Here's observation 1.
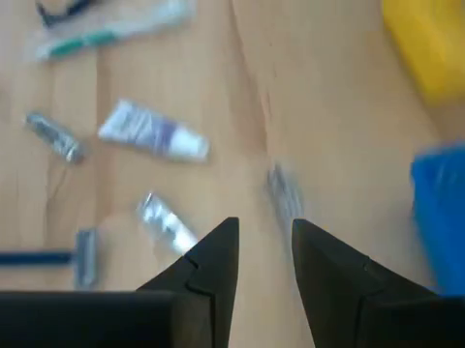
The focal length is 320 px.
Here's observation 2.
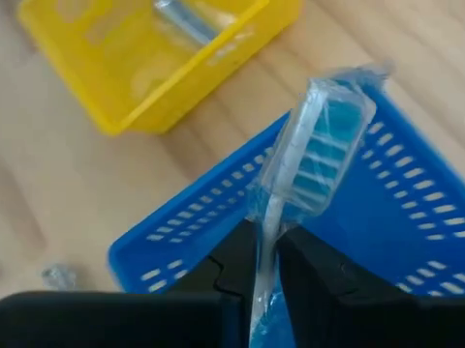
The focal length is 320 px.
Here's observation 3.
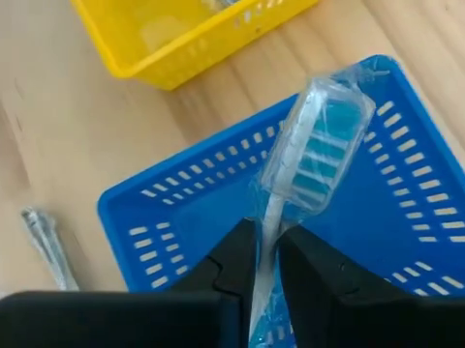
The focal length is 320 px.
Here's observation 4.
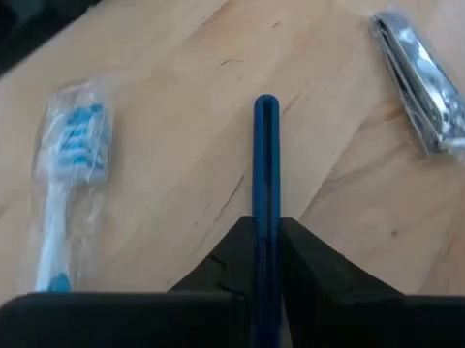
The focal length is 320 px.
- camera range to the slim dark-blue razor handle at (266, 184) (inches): 4.2
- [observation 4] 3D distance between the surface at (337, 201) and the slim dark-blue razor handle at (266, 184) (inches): 1.0
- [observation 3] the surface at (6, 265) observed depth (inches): 8.5
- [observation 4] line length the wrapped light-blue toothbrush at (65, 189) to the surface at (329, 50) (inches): 4.6
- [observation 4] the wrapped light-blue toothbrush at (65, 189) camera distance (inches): 4.3
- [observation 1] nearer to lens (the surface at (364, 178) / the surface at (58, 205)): surface at (364, 178)
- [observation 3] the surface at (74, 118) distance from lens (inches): 8.7
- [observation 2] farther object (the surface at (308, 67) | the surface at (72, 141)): surface at (72, 141)
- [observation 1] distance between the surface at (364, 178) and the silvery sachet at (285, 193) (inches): 2.1
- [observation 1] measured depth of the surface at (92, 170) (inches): 10.2
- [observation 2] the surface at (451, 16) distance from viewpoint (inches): 7.5
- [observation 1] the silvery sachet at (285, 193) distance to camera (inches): 8.4
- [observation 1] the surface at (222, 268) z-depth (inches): 2.7
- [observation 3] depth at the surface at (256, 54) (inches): 8.2
